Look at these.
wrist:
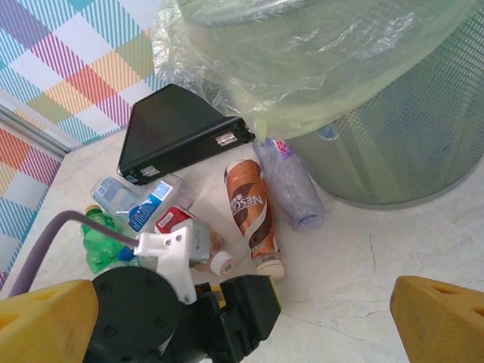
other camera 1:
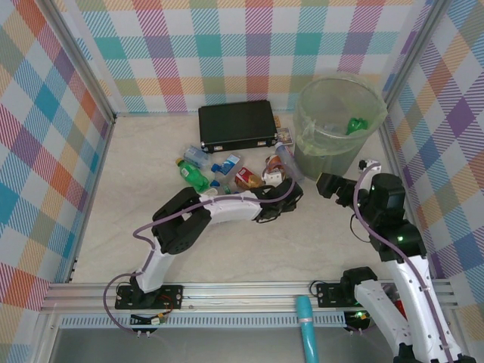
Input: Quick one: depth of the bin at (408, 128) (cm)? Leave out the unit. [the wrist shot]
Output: 21.9
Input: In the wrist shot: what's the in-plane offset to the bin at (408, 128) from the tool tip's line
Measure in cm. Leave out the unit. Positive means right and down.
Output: (12.4, -1.1)
